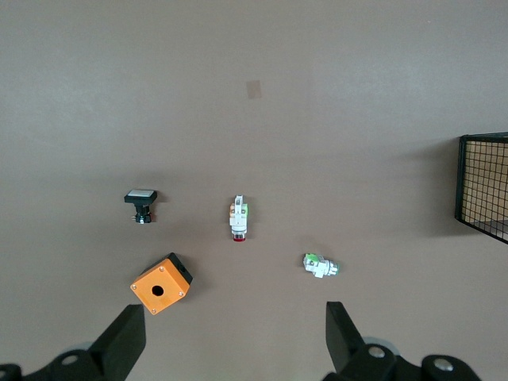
**For grasp planning purposes, which is wider in reality, the white switch or the orange box at (161, 283)?**
The orange box.

**With respect to the orange box at (161, 283), what is the relative position of the white cap at (142, 202) along the camera's left/right, up/down and forward/back axes? I need it in cm.**
4 cm left; 14 cm up; 0 cm forward.

**in this photo, which way does the orange box at (161, 283) have to slide to end up at the white switch: right or left?**
Right.

